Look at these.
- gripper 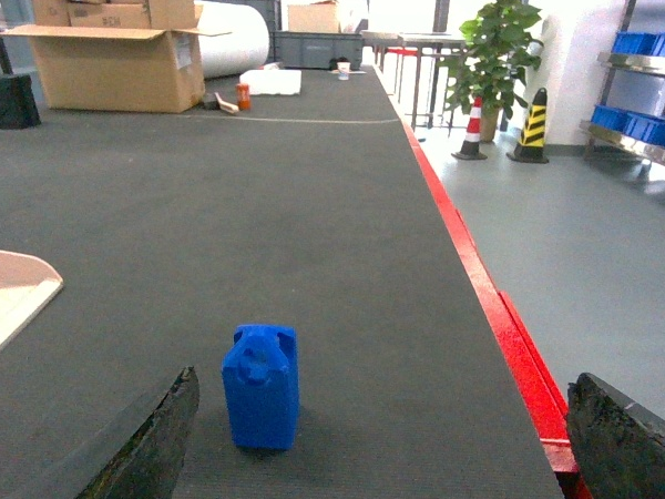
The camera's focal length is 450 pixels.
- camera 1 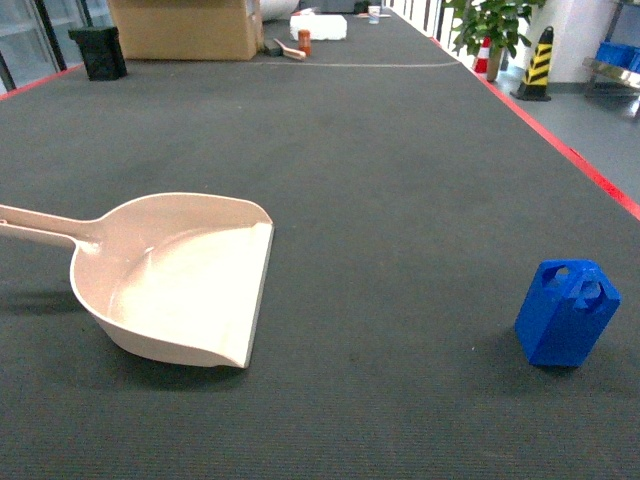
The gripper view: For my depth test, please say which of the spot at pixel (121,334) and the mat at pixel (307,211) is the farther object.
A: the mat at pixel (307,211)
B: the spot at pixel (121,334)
A
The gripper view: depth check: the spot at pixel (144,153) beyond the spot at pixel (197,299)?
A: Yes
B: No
A
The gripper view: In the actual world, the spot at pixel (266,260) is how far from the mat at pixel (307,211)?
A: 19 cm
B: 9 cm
A
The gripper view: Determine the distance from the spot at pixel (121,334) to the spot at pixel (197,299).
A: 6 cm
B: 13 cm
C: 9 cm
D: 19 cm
C
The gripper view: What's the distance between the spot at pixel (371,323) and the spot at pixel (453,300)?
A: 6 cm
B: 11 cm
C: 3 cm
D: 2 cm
B
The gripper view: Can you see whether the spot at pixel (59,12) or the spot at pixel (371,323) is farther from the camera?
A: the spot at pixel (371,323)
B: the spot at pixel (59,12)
B
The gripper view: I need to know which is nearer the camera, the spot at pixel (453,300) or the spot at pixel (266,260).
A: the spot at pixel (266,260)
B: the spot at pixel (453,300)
B
